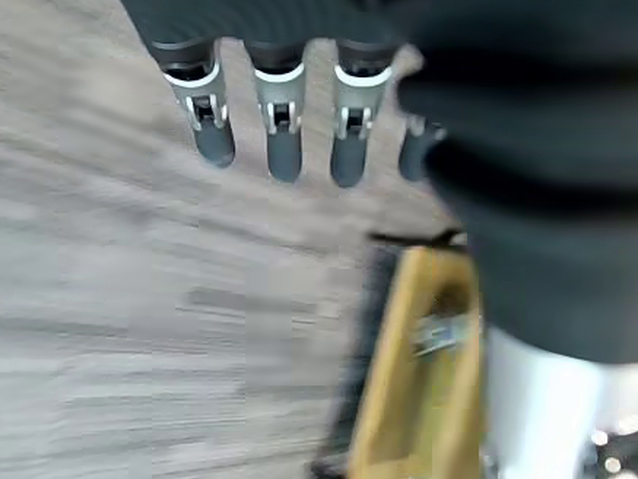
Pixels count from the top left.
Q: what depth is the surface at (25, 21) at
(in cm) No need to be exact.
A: I'd say 53 centimetres.
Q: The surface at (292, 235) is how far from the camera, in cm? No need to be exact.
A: I'd estimate 82 centimetres.
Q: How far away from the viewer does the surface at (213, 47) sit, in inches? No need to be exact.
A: The surface at (213, 47) sits about 4 inches away.
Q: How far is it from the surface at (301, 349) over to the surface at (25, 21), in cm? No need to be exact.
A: Straight line: 65 centimetres.
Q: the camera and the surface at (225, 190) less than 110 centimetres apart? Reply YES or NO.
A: YES
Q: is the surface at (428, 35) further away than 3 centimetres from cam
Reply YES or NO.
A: YES
